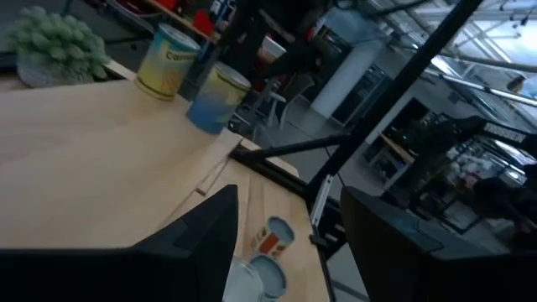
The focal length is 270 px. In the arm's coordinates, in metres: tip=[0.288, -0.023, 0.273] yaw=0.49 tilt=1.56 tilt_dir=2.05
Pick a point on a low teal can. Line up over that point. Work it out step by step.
Low teal can: pixel (224, 89)
Going straight down, the gripper lands: below the picture
Gap right in the picture ≈ -0.068 m
Gap up in the picture ≈ 0.322 m
Picture right, in the arm's axes = (cos(yaw), sin(yaw)) = (cos(0.49), sin(0.49)) = (0.882, 0.471)
Picture up, in the arm's axes = (-sin(yaw), cos(yaw)) = (-0.471, 0.882)
Move = gap right × picture right + gap up × picture up = -0.068 × (0.882, 0.471) + 0.322 × (-0.471, 0.882) = (-0.212, 0.252) m
Goal = tip + move = (0.288, -0.023) + (-0.212, 0.252) = (0.076, 0.229) m
Length of the move = √((-0.212)² + 0.252²) = 0.329 m
Lined up before moving (within 0.02 m)? 0.329 ≥ 0.02, so no
